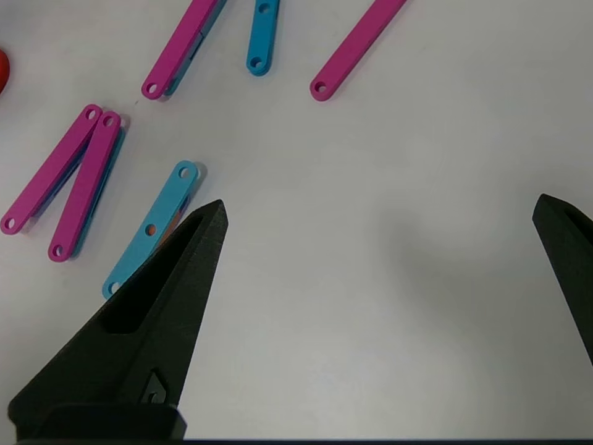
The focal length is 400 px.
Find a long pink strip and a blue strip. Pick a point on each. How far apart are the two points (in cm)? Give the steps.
Long pink strip: at (106, 130), depth ≈ 32.8 cm
Blue strip: at (172, 199), depth ≈ 30.3 cm
Offset in the image plane ≈ 8.8 cm
Depth offset = 32.8 − 30.3 = 2.5 cm
Total distance = √(offset in the image plane² + depth offset²) = √(8.8² + 2.5²) = 9.1 cm
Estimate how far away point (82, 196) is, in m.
0.32
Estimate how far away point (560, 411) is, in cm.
23.4
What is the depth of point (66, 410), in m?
0.06
